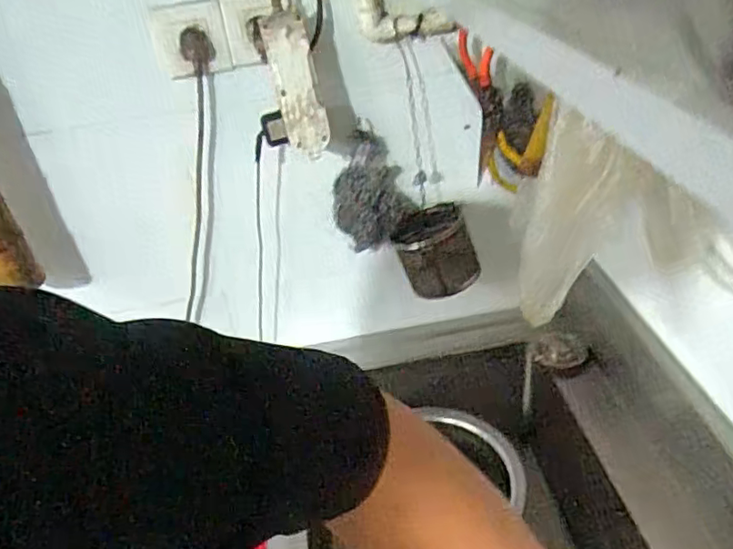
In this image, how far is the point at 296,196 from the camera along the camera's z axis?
87.0 centimetres

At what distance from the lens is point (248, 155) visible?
818mm

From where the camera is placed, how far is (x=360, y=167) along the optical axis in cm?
86.7

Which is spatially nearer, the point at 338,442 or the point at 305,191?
the point at 338,442

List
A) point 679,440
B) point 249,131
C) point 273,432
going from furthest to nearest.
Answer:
point 679,440 → point 249,131 → point 273,432

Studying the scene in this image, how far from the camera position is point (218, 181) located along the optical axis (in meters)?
0.913

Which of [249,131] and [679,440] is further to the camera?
[679,440]

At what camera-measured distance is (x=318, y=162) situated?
0.857 metres

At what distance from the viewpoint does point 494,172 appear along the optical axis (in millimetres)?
893

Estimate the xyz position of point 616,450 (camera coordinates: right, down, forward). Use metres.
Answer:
(0.390, 0.274, 0.943)

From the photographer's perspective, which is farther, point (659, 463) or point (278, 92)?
point (659, 463)

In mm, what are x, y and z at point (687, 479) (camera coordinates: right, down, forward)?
(477, 304, 898)

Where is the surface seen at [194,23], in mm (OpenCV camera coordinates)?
(-209, -305, 727)

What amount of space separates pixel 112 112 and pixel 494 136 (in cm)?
53.8

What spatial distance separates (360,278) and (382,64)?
1.070 feet

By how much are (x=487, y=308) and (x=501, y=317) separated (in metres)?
0.033

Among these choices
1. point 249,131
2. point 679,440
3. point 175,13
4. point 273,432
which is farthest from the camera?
point 679,440

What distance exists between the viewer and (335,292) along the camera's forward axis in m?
0.997

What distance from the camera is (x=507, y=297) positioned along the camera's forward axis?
1038 millimetres

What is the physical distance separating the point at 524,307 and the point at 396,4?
40.5cm

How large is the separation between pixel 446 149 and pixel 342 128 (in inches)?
6.58

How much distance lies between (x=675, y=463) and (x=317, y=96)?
742 millimetres

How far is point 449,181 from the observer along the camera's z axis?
93.2cm
